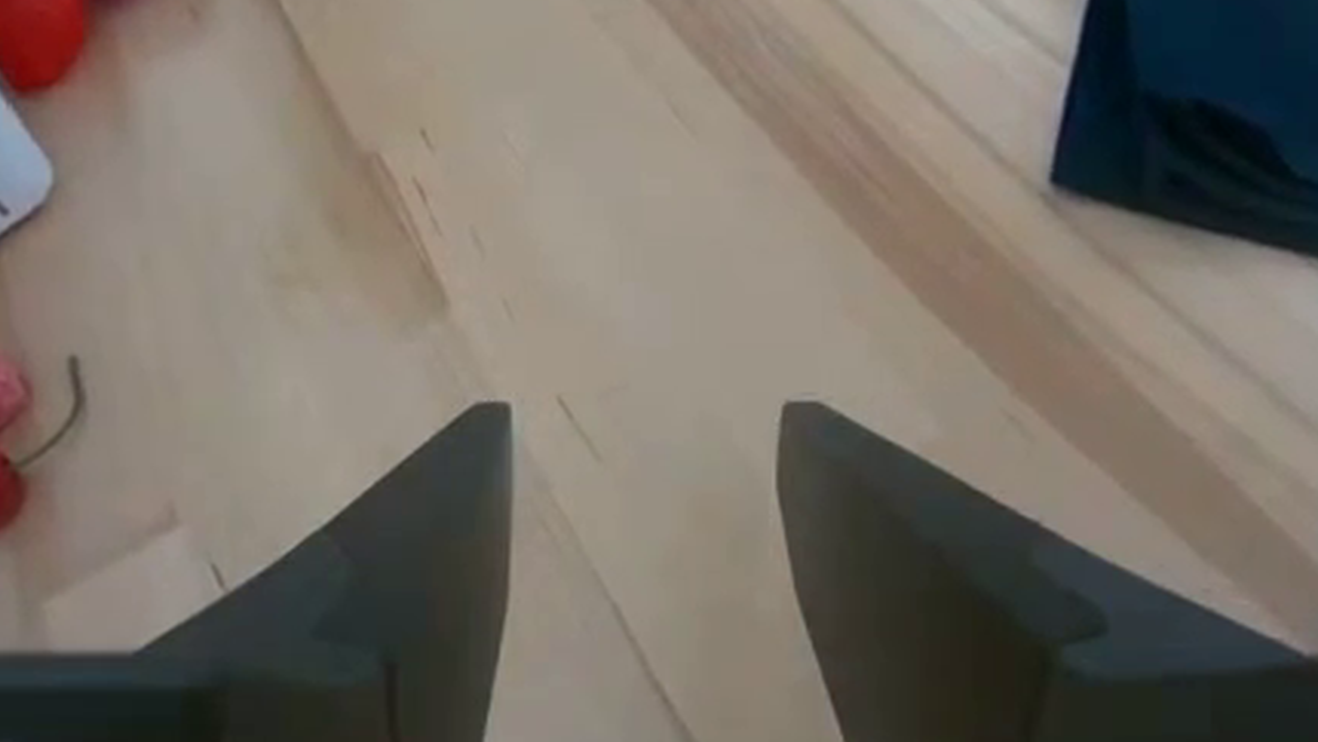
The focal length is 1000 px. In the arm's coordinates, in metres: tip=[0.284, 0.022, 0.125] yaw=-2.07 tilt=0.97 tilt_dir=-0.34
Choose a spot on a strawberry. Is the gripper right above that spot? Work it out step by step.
Strawberry: at (32, 7)
Where the gripper would land: (750, 688)
Gap right in the image ~ -0.238 m
Gap up in the image ~ 0.237 m
Image right, in the arm's axes = (cos(yaw), sin(yaw)) = (cos(-2.07), sin(-2.07)) = (-0.479, -0.878)
Image up, in the arm's axes = (-sin(yaw), cos(yaw)) = (0.878, -0.479)
Move = gap right * image right + gap up * image up = -0.238 * (-0.479, -0.878) + 0.237 * (0.878, -0.479) = (0.322, 0.095) m
New position = tip + move = (0.284, 0.022) + (0.322, 0.095) = (0.606, 0.117) m
Length of the move = sqrt(0.322**2 + 0.095**2) = 0.336 m
Lined up (within 0.02 m)? 0.336 >= 0.02, so no
